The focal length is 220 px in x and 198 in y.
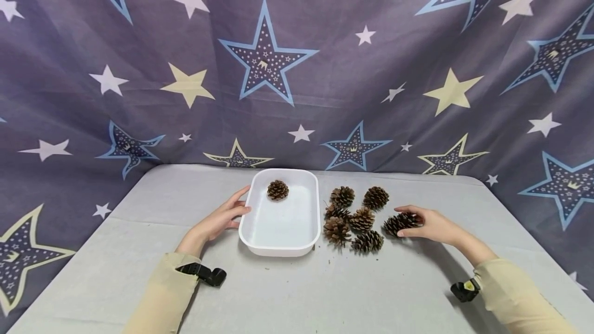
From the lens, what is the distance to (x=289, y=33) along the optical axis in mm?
408

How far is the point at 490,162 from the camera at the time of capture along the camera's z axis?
25.87 inches

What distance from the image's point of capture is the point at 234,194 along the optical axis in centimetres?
50.5

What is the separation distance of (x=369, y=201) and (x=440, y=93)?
32.6 cm

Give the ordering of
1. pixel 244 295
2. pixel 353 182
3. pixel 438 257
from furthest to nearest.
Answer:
1. pixel 353 182
2. pixel 438 257
3. pixel 244 295

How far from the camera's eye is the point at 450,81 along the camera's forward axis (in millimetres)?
506

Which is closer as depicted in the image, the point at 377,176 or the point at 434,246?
the point at 434,246

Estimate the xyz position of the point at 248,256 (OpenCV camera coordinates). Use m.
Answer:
(-0.111, 0.203, 0.459)

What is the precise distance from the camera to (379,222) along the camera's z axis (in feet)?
1.783

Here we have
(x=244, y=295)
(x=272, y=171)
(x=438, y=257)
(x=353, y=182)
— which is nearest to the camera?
(x=244, y=295)

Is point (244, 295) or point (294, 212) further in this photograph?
point (294, 212)

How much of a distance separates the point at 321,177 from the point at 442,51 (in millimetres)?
428

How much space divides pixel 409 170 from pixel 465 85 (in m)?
0.287

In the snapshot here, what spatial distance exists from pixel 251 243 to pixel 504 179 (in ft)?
2.361

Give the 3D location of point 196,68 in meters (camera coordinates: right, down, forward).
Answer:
(-0.229, -0.236, 0.483)

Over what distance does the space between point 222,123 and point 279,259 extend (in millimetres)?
376

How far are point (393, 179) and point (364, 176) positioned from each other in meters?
0.083

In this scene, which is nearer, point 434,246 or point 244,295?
point 244,295

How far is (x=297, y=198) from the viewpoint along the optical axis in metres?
0.587

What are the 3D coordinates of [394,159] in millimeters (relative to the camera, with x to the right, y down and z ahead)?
(269, -24, 656)

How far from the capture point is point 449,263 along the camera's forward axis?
46.8 centimetres

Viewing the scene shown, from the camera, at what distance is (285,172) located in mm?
607

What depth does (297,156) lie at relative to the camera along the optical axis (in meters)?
0.637
